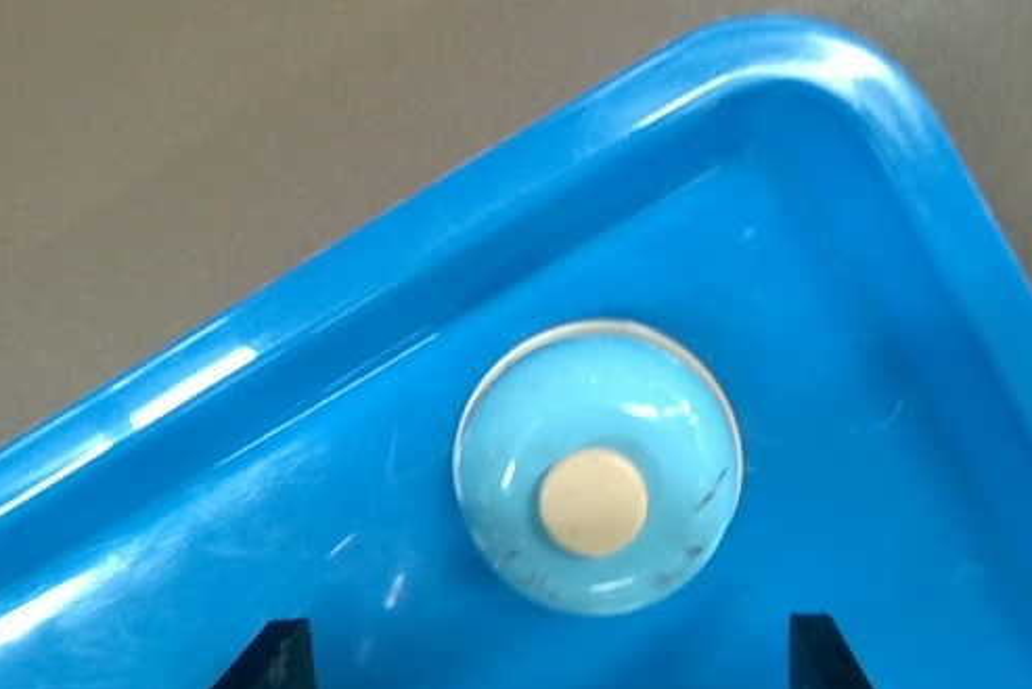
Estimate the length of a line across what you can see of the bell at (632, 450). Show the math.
Physical size ≈ 5.8 cm
Edge pixels: (472, 531), (727, 403)
Size in pixels = √((727 − 472)² + (531 − 403)²) = 285 px
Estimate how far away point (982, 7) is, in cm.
18.8
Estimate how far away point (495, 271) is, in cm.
17.8
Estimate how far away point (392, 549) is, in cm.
19.6
